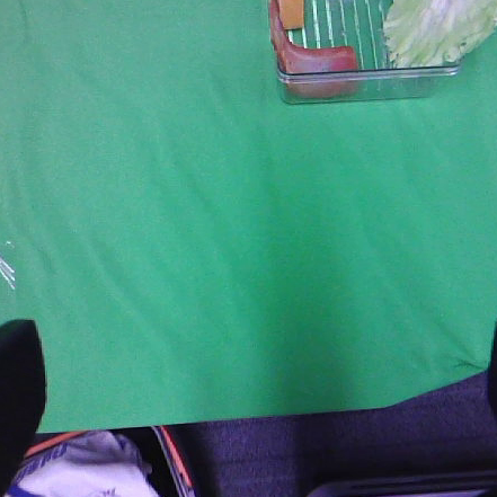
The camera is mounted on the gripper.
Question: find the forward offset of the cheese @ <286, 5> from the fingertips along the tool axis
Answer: about 0.334m

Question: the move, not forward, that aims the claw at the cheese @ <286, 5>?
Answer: 0.020m right, then 0.067m up

